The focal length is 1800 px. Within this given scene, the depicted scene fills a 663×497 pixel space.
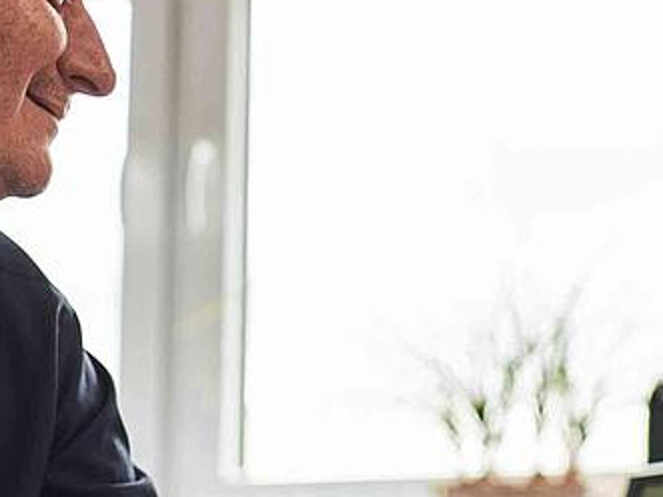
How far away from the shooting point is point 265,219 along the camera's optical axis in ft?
7.73

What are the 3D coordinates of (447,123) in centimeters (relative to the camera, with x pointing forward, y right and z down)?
(230, 15, -16)

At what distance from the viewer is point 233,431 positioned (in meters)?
2.29

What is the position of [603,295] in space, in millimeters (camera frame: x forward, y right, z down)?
(2120, 323, 56)

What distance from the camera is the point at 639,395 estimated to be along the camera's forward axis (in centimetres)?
206

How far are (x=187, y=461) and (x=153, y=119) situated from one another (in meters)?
0.45

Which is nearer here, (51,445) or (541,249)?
(51,445)

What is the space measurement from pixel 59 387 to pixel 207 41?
124 cm

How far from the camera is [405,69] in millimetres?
2337

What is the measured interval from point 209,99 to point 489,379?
0.55 meters

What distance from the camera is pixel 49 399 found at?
1.14m

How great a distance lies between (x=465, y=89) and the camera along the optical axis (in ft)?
7.53

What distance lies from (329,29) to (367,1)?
63mm

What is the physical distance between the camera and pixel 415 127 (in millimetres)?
2316

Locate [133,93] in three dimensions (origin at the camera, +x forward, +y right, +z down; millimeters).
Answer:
(2377, -258, -203)

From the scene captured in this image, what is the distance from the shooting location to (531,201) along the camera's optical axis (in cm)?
221

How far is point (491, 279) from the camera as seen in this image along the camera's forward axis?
2.20 meters

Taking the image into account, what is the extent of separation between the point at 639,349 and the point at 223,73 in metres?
0.66

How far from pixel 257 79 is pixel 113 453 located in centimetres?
126

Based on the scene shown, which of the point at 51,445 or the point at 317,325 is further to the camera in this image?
the point at 317,325
